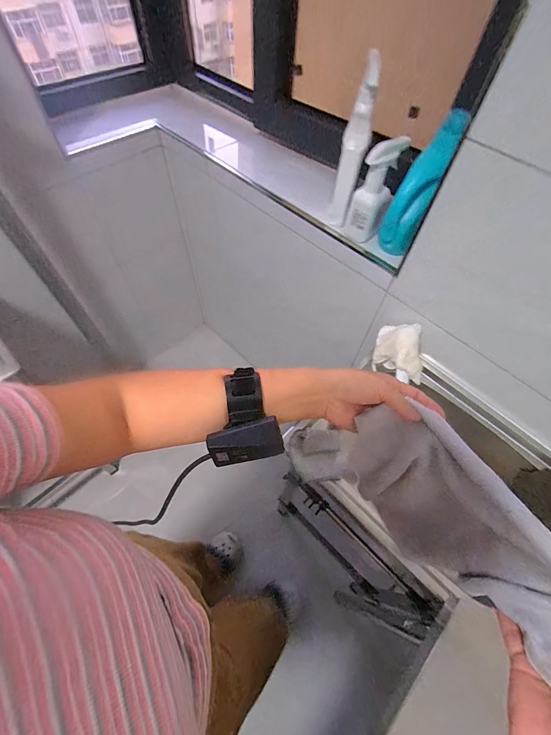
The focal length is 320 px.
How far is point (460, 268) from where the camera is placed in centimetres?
59.9

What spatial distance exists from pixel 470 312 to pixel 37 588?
732 mm

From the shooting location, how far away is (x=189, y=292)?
1.38 meters

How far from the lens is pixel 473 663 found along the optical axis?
42.2 cm

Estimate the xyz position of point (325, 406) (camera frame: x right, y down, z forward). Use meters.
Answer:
(0.053, 0.041, 0.340)

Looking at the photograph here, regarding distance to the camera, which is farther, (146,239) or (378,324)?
(146,239)

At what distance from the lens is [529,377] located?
625 millimetres

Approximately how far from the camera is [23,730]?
14.7 centimetres

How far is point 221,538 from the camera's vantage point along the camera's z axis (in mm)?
1163

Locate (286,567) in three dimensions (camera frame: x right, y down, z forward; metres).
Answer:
(0.038, 0.697, 1.128)

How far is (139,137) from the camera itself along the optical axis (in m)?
0.93

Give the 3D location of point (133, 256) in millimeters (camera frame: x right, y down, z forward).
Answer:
(-524, -408, 1192)

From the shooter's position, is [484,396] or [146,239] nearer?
[484,396]

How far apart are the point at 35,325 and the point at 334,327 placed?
37.53 inches

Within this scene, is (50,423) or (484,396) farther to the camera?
(484,396)

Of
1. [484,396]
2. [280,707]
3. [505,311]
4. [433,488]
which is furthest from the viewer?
[280,707]

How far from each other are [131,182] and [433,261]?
3.026 ft

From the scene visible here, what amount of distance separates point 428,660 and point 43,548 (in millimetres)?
517

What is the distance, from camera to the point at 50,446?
0.766 feet

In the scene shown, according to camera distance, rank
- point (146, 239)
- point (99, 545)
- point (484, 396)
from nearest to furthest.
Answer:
1. point (99, 545)
2. point (484, 396)
3. point (146, 239)

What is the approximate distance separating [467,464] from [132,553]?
297mm

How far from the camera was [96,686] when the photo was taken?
0.18m

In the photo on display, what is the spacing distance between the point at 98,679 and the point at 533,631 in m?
0.32
